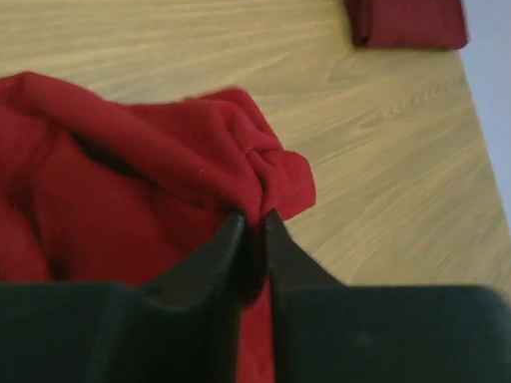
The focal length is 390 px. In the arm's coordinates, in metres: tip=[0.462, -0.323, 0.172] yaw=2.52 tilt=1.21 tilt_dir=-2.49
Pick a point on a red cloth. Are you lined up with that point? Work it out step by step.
Red cloth: at (77, 186)
Spot straight below the gripper: (179, 229)
Error right in the image ≈ -0.044 m
Error up in the image ≈ 0.023 m
Image right, in the arm's axes = (cos(yaw), sin(yaw)) = (cos(2.52), sin(2.52)) = (-0.813, 0.582)
Image up, in the arm's axes = (-sin(yaw), cos(yaw)) = (-0.582, -0.813)
Move = error right * image right + error up * image up = -0.044 * (-0.813, 0.582) + 0.023 * (-0.582, -0.813) = (0.022, -0.044) m
Target = tip + move = (0.462, -0.323) + (0.022, -0.044) = (0.484, -0.367) m
Distance to move = sqrt(0.022^2 + (-0.044)^2) = 0.049 m
Lined up (within 0.02 m)? 0.049 >= 0.02, so no
